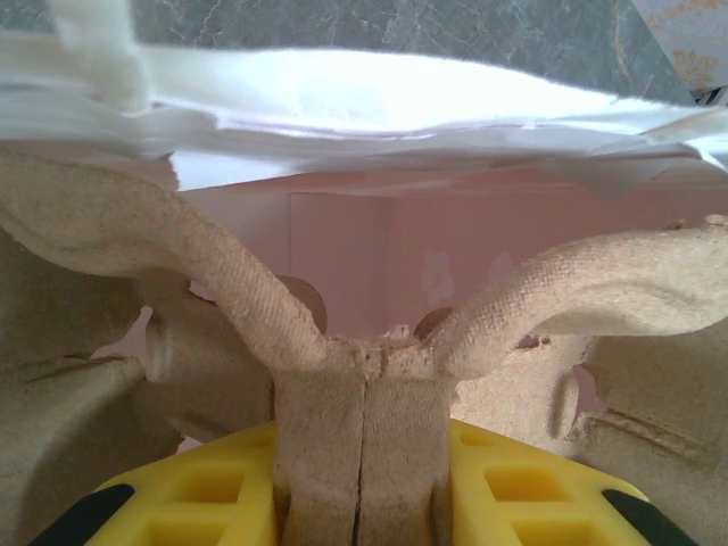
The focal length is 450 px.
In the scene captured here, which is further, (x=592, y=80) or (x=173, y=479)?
(x=592, y=80)

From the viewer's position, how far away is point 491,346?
62 millimetres

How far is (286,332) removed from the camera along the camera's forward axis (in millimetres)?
62

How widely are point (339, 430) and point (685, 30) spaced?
0.61m

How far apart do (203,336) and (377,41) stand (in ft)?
1.02

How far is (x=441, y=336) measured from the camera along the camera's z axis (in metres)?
0.06

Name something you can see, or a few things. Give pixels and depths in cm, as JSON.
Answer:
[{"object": "cup carrier", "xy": [228, 284], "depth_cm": 6.3}]

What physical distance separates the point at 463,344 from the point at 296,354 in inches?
0.91

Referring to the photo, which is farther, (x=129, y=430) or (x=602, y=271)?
(x=129, y=430)

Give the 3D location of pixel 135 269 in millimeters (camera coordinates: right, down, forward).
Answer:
(-43, -1, 86)

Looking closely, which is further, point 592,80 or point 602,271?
point 592,80

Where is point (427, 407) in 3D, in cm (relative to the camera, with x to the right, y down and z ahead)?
(1.0, 2.0, 6.7)

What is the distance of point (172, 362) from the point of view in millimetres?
108

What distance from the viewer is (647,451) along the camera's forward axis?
0.12m

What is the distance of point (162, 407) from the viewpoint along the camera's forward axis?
115mm

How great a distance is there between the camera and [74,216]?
2.74 inches

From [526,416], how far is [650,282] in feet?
0.20

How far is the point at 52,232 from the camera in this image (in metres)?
0.07
